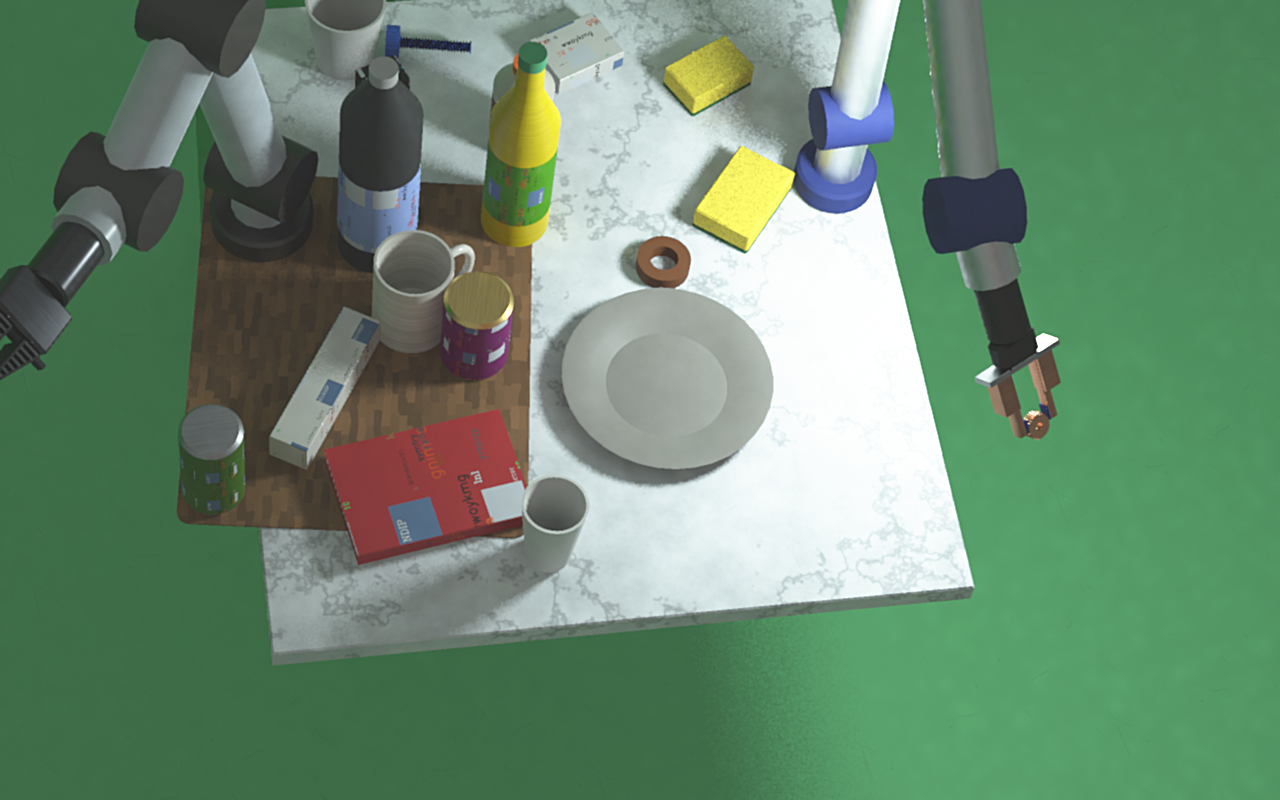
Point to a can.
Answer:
[211,459]

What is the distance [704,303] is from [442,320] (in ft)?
0.999

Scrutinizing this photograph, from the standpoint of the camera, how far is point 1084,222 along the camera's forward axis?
429.7 cm

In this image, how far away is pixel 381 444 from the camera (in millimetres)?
3097

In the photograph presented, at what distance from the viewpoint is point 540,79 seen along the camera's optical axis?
305.8cm

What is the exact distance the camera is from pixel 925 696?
12.662 feet

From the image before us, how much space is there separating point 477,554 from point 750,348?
39.5 centimetres

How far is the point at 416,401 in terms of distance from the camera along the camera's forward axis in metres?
3.153

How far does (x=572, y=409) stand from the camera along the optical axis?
3146 mm

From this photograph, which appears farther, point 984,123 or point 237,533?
point 237,533

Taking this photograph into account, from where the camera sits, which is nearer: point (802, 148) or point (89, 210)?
point (89, 210)

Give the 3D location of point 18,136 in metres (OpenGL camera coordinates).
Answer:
(-0.891, 0.378, -4.185)

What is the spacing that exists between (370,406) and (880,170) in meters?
1.377

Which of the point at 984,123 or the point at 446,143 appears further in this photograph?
the point at 446,143

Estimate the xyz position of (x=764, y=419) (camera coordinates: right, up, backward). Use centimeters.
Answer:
(13.5, -2.1, -316.4)

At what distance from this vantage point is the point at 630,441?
3.142m

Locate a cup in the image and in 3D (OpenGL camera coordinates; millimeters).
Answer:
(344, 34), at (-332, 411, -3281)

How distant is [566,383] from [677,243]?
229 mm

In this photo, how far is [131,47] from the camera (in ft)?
14.072
